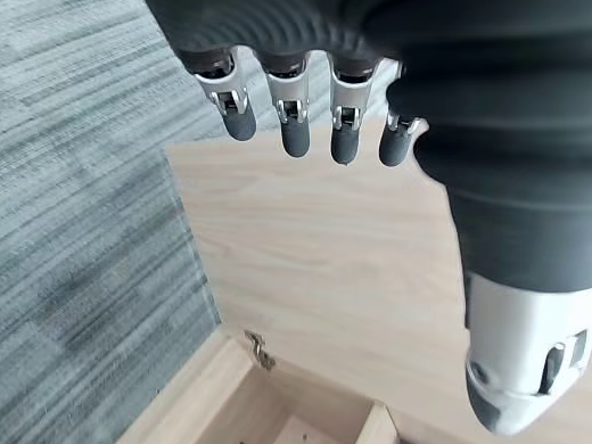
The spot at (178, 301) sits 0.742 m from the camera.
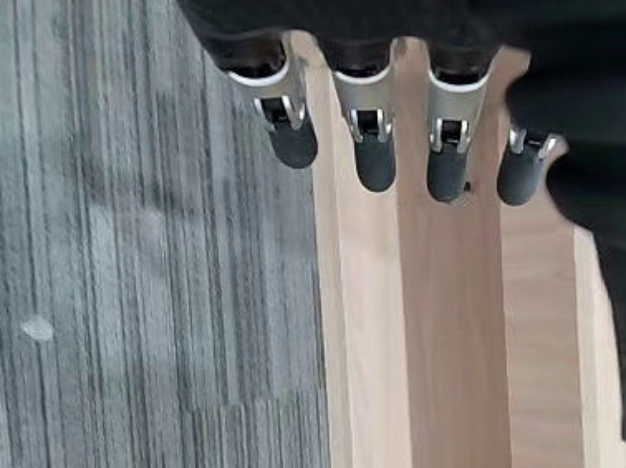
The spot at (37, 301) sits 0.605 m from the camera.
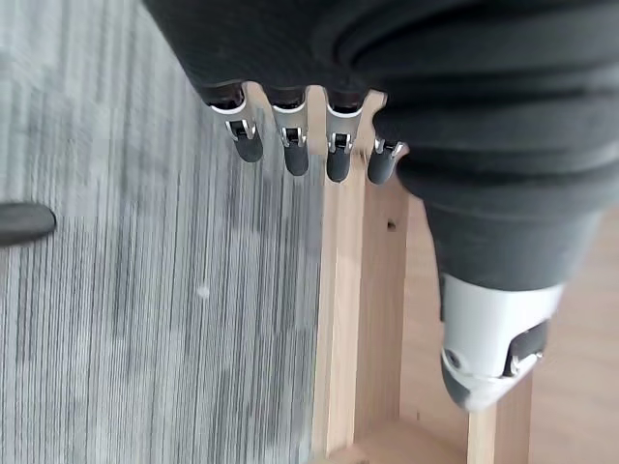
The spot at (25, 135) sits 0.458 m from the camera.
